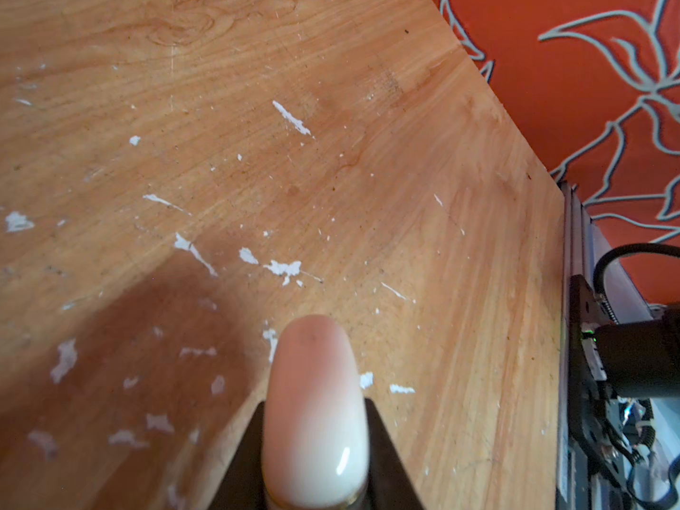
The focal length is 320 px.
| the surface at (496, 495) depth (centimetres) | 20.2 |
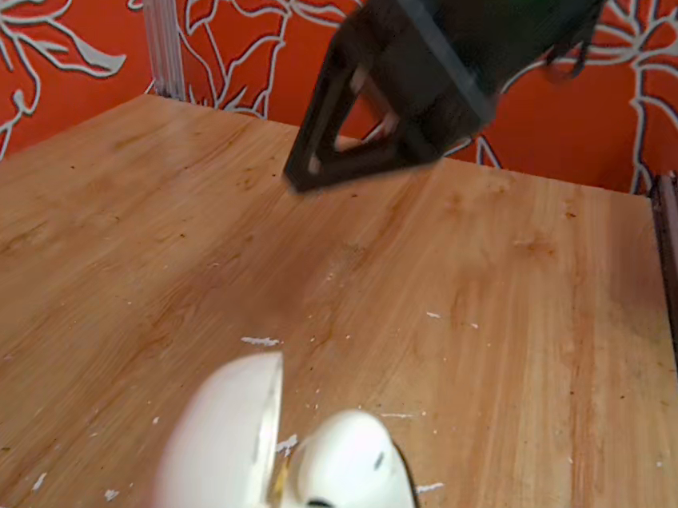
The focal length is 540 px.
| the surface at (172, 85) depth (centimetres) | 88.5 |
